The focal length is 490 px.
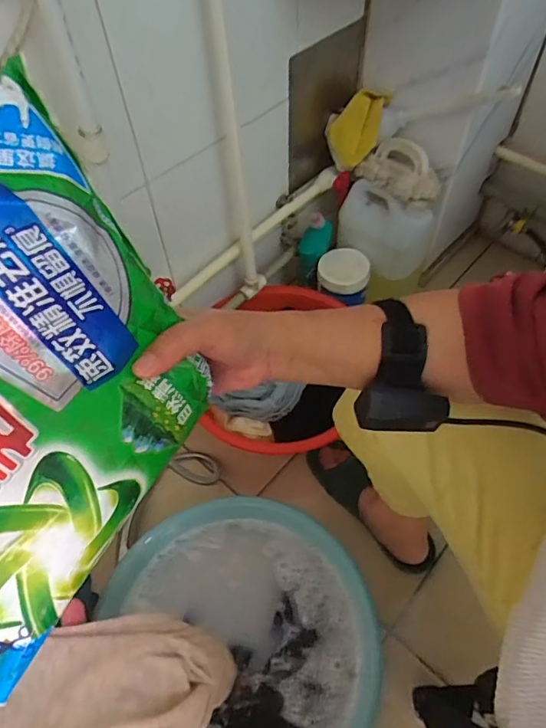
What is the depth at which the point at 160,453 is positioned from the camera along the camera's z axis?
1.057 feet

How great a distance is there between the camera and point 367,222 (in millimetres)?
954

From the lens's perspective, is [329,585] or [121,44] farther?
[329,585]

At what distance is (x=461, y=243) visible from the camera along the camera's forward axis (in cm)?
118.8

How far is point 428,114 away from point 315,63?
21.7 centimetres

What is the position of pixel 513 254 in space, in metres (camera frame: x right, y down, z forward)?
(0.567, -0.260, 1.154)

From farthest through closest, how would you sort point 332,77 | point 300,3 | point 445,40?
point 445,40
point 332,77
point 300,3

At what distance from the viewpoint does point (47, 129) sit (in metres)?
0.272

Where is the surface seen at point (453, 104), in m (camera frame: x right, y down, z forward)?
(0.311, -0.448, 0.843)

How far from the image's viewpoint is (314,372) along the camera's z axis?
1.315 feet

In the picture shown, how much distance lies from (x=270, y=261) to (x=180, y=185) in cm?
37.6

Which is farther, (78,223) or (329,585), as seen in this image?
(329,585)

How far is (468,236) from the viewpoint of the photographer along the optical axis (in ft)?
3.911

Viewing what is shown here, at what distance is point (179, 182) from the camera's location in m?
0.746

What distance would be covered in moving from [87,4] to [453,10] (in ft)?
2.031

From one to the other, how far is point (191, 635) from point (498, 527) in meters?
0.299

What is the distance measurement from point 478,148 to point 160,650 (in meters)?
1.028

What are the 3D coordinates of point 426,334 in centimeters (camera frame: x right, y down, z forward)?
(12.3, -2.4, 39.0)

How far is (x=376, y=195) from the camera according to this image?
93.2 centimetres

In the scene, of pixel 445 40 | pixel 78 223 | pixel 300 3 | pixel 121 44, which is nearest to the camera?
pixel 78 223

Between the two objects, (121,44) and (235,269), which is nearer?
(121,44)

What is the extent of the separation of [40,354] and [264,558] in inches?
21.88

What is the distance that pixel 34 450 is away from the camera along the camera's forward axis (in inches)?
10.74
